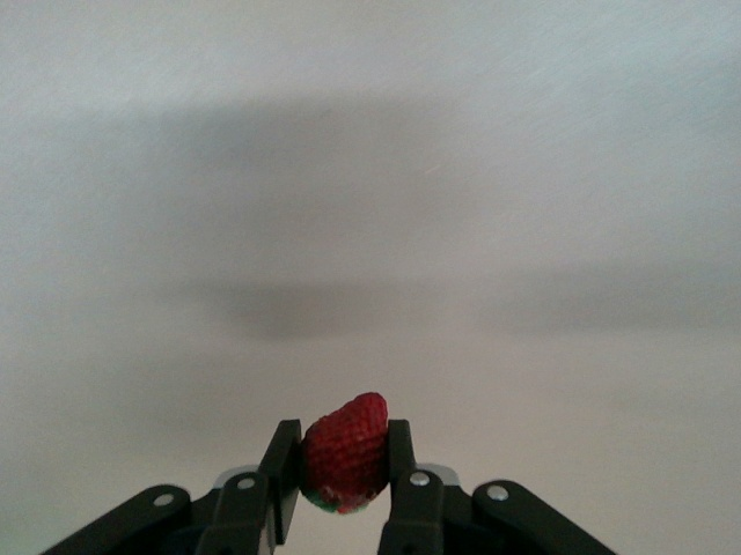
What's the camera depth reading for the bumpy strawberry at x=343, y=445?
13.4 cm
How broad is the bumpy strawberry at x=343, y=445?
2.6 cm
